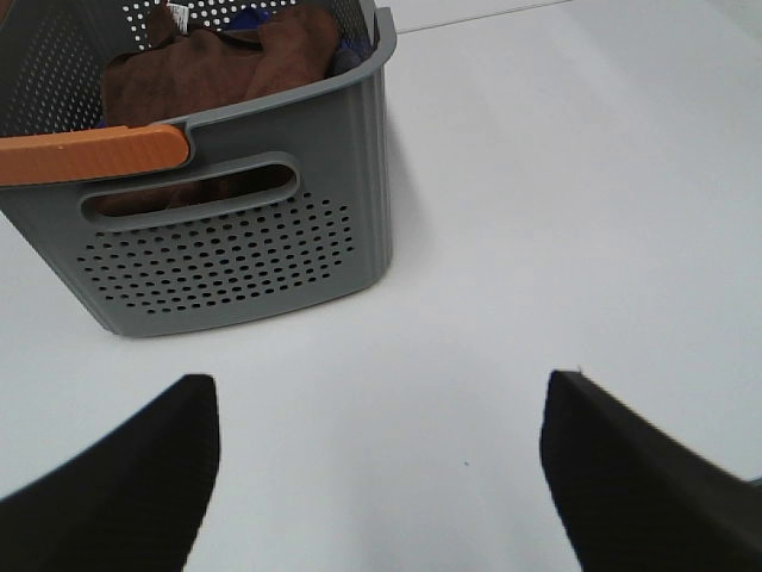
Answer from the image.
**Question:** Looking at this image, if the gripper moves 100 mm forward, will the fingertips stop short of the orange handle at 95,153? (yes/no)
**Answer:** Yes.

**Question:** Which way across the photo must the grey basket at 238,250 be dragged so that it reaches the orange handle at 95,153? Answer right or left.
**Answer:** Left.

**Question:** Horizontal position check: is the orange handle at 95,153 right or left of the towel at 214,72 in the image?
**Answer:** Left.

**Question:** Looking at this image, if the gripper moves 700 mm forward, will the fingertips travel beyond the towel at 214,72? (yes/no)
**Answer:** Yes.

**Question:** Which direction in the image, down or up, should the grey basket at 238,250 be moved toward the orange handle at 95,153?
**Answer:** Up.

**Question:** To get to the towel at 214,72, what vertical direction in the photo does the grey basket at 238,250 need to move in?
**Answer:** Up.

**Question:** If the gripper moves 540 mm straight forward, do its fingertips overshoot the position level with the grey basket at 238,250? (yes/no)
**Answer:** Yes.

